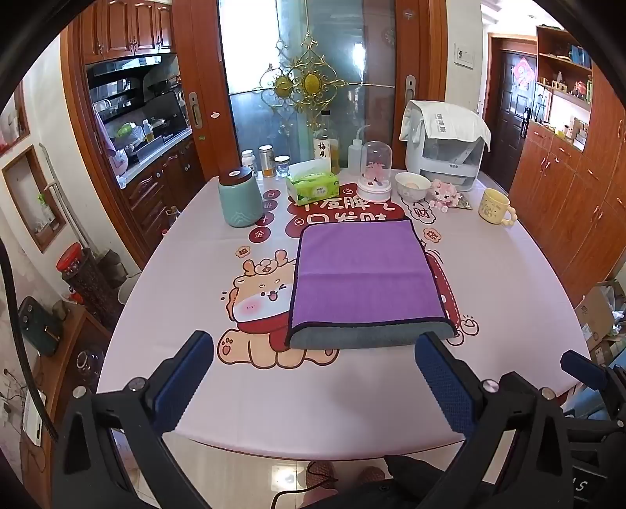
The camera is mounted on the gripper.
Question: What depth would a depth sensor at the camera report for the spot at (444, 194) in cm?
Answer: I'd say 60.7 cm.

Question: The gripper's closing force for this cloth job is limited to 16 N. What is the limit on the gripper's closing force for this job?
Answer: The closing force is limited to 16 N.

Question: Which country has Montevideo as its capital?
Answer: Uruguay

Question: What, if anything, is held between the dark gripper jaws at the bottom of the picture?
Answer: The gripper jaws are not holding anything.

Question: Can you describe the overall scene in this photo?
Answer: A table with a pink cartoon-printed cover stands in a home, with a purple cloth spread out in the middle and various household items along its far side. Behind it are wood-framed glass doors, with a kitchen area to the left and wooden cabinets to the right. Dark robot parts reach in from the bottom of the view.

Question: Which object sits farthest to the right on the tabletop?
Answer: It is a yellow mug.

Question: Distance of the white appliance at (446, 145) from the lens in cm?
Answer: 61.7 cm.

